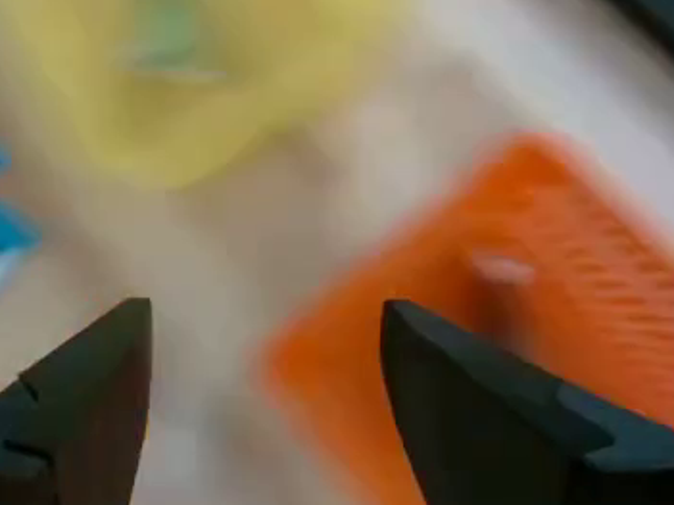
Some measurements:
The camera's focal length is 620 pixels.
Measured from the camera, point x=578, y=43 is twenty-seven centimetres away.
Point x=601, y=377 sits twenty-two centimetres from the camera.
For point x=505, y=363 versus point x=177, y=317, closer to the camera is point x=505, y=363.
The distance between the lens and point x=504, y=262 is twenty-two centimetres.
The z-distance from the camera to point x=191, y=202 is twenty-five centimetres.
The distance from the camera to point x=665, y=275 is twenty-one centimetres.
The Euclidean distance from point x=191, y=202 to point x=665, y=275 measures seventeen centimetres.
